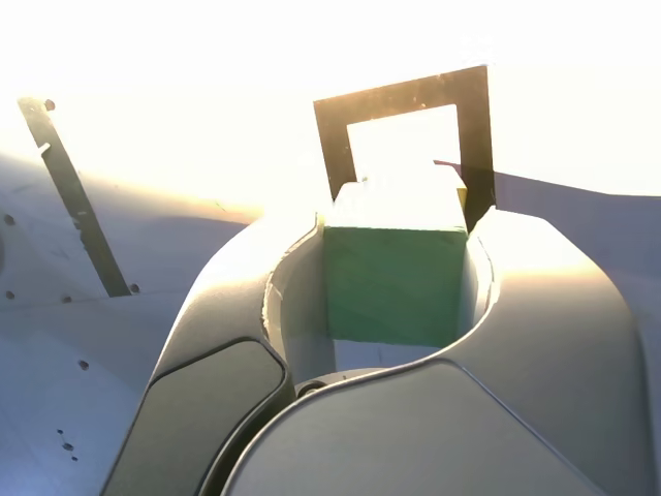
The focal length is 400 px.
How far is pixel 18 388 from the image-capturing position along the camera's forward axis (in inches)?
14.65

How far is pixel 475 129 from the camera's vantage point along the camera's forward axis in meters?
0.225

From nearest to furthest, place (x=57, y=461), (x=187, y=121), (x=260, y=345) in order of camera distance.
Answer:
(x=260, y=345) → (x=187, y=121) → (x=57, y=461)

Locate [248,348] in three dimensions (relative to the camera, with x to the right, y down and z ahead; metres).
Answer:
(-0.014, 0.018, 0.071)

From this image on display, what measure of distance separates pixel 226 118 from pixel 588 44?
7.81 inches

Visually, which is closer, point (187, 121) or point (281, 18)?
point (281, 18)

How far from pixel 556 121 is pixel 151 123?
0.237 metres

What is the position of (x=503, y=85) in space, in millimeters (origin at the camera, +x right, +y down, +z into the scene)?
(94, -87, 214)

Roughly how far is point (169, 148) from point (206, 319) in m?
0.209

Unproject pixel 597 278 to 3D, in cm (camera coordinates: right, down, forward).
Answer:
(5.0, 0.5, 7.3)

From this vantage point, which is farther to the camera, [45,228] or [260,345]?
[45,228]

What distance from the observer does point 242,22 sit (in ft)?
0.723

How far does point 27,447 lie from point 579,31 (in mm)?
572

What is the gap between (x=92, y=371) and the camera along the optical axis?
0.349 metres

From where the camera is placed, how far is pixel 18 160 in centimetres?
27.6

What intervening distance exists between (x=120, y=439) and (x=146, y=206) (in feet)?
0.815

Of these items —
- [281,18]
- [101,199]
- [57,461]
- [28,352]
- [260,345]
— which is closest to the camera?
[260,345]

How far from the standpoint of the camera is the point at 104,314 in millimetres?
320

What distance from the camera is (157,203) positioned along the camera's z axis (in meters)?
0.272

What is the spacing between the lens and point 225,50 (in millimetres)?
227

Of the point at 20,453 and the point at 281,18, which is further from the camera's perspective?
the point at 20,453

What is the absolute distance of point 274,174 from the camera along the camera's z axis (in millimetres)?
252

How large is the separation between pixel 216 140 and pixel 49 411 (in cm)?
32.5
